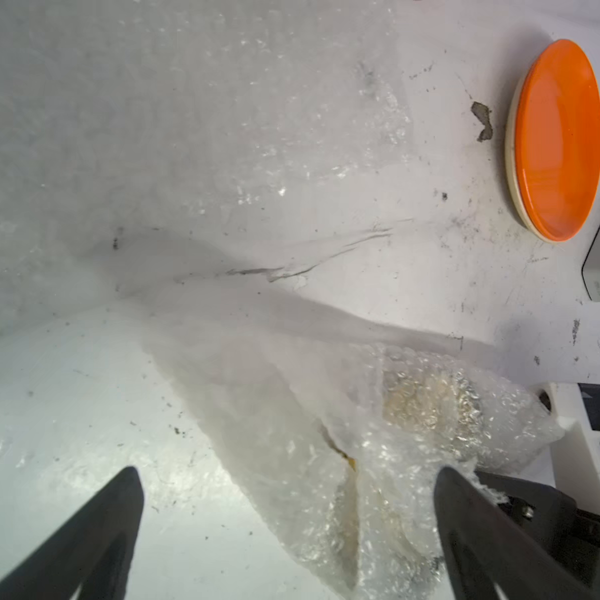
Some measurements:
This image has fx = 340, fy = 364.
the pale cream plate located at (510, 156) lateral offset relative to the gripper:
0.17 m right.
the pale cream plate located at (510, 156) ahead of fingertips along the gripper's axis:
0.22 m.
